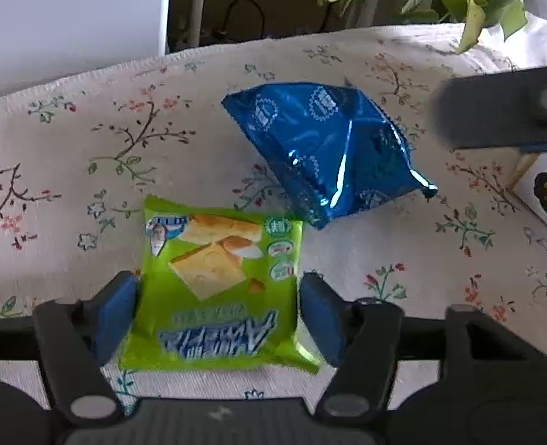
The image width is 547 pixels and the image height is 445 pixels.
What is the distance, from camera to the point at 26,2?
0.645 ft

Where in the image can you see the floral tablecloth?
[23, 167]

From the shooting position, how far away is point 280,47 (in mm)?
304

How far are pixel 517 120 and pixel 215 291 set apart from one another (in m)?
0.097

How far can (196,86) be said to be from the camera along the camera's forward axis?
25.5 cm

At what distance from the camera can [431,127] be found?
282 mm

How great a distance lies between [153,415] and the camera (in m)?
0.059

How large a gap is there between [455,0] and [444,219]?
22.5 centimetres

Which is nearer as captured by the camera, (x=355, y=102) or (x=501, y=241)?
(x=355, y=102)

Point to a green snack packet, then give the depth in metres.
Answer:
[218, 287], 0.130 metres

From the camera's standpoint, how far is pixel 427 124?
28.4 cm

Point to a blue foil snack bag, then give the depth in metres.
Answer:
(323, 154), 0.181 metres

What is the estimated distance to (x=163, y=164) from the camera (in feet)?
0.694

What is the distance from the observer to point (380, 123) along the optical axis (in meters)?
0.184

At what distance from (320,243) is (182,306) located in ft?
0.296

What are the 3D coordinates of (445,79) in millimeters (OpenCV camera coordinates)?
(151, -118, 334)

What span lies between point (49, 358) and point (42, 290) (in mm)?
101

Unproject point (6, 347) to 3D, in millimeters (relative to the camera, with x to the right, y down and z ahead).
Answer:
(-57, 29, 78)

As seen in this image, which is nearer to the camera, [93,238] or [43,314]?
[43,314]
